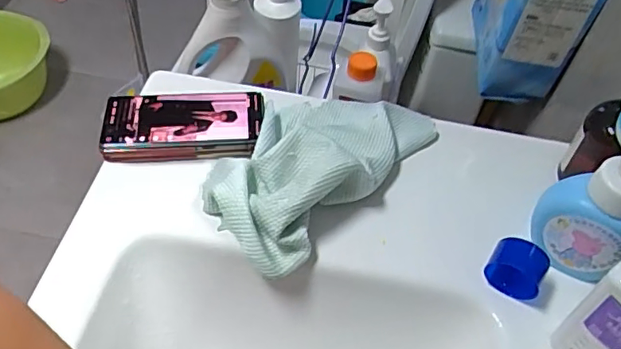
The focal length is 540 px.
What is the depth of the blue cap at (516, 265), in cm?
47.3
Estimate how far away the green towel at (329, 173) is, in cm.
52.9
